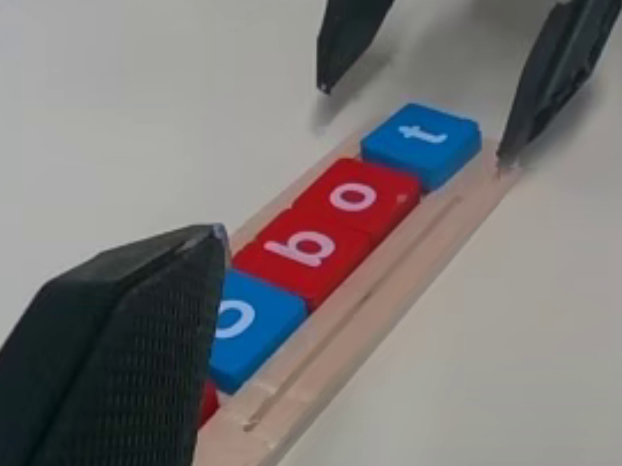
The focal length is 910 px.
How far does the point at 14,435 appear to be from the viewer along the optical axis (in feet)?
0.220

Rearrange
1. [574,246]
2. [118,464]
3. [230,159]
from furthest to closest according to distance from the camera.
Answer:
[230,159] → [574,246] → [118,464]

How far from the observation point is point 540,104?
290 mm

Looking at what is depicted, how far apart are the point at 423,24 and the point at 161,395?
12.82 inches

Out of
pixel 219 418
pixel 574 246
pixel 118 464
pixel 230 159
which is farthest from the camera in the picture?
pixel 230 159

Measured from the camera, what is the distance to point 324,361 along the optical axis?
0.239m

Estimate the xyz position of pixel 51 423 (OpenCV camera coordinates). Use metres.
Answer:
(-0.018, 0.013, 0.068)

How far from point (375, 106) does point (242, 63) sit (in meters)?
0.067

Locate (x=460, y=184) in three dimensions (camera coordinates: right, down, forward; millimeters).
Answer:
(49, -16, 296)

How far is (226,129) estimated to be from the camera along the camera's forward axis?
338 millimetres

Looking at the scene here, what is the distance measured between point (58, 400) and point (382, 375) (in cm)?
17.5

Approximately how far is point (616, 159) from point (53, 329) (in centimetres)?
25.7

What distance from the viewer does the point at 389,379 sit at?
23.7 cm

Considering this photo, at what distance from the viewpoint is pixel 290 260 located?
263mm

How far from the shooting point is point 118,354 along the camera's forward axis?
0.254 feet

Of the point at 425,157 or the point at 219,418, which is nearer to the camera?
the point at 219,418

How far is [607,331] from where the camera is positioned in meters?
0.240

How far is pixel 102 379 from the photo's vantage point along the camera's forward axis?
0.074m

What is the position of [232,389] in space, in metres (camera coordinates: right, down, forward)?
(-0.018, 0.038, 0.232)

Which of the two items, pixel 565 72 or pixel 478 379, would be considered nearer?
pixel 478 379

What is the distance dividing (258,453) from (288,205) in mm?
99

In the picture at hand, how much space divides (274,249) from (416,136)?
0.070 m
